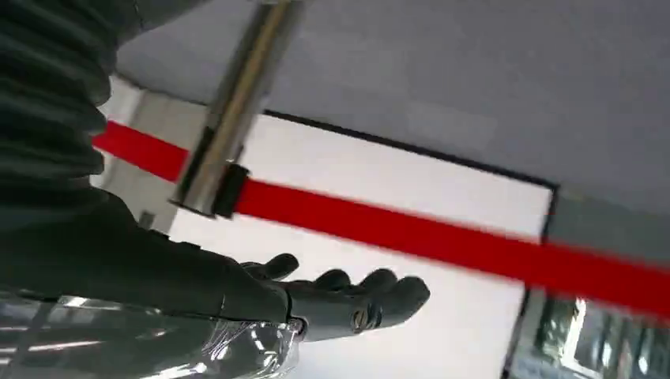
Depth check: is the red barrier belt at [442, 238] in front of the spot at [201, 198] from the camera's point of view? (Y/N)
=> Y
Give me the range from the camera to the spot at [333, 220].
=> ~36.2 centimeters
